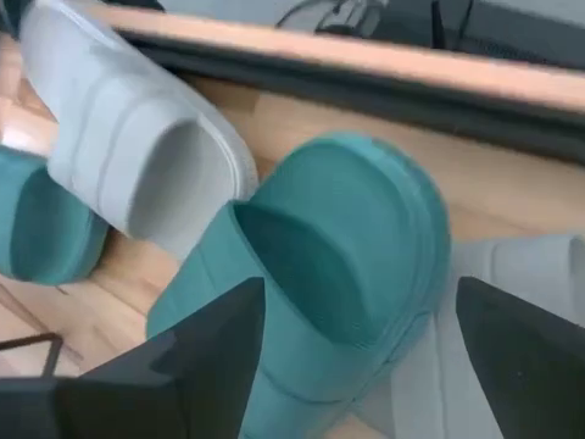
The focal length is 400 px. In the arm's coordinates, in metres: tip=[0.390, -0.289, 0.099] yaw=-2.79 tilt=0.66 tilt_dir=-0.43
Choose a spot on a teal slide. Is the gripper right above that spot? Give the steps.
Teal slide: at (22, 229)
Going straight down, the gripper lands at: (450, 275)
Error right in the picture ≈ -0.299 m
Error up in the picture ≈ 0.028 m
Picture right, in the arm's axes = (cos(yaw), sin(yaw)) = (cos(-2.79), sin(-2.79)) = (-0.939, -0.344)
Picture up, in the arm's axes = (-sin(yaw), cos(yaw)) = (0.344, -0.939)
Move = error right × picture right + error up × picture up = -0.299 × (-0.939, -0.344) + 0.028 × (0.344, -0.939) = (0.290, 0.077) m
New position = tip + move = (0.390, -0.289) + (0.290, 0.077) = (0.680, -0.212) m
Length of the move = √(0.290² + 0.077²) = 0.300 m
Lined up (within 0.02 m)? 0.300 ≥ 0.02, so no
